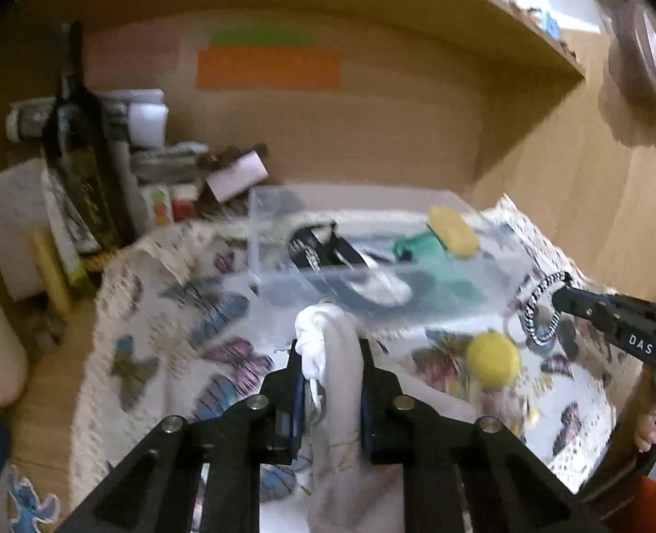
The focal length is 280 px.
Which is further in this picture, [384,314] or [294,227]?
[294,227]

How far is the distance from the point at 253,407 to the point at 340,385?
0.03 m

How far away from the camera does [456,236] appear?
0.30 m

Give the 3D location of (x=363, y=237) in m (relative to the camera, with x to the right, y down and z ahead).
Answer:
(0.048, -0.038, 0.375)

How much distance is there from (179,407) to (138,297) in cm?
13.1

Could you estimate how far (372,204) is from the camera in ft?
1.13

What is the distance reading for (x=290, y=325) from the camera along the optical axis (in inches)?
8.25

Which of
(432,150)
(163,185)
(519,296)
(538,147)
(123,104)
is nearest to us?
(123,104)

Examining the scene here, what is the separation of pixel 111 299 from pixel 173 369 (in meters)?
0.11

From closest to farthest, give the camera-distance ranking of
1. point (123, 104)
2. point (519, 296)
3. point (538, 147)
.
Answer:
point (123, 104) → point (519, 296) → point (538, 147)

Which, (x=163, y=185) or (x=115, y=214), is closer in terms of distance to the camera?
(x=115, y=214)

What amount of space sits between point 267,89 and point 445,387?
41.4 cm

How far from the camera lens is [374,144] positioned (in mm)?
436

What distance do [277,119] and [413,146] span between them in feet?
0.79

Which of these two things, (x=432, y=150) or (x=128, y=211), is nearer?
(x=128, y=211)

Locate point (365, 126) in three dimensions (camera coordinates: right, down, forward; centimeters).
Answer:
(5.9, -22.5, 41.4)

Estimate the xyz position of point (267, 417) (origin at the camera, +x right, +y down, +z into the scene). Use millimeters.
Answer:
(-18, 44, 73)

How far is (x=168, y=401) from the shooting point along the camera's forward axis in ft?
0.50

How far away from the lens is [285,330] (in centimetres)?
21.3

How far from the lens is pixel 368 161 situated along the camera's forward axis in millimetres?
451

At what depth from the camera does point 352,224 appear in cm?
40.1

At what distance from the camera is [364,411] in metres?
0.08

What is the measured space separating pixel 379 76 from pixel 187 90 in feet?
0.95
